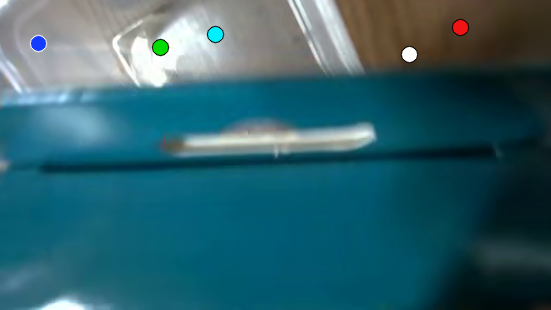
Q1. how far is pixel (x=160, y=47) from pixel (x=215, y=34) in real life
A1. about 5.3 cm

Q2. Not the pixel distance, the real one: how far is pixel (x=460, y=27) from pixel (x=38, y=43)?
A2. about 37.5 cm

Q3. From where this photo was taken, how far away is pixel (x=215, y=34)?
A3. about 24.4 cm

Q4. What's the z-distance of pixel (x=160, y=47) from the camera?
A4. about 25.2 cm

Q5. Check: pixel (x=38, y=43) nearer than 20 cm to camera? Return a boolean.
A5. false

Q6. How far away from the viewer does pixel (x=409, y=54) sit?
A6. about 23.7 cm

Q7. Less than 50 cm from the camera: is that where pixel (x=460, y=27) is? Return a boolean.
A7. true

